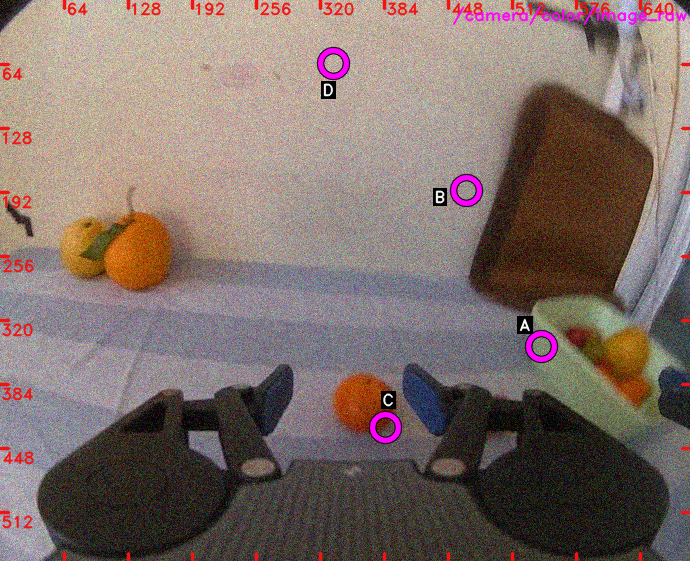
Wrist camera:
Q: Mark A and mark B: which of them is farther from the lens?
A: mark B
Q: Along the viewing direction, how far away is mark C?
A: 0.200 m
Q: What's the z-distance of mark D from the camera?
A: 0.272 m
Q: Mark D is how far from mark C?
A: 0.340 m
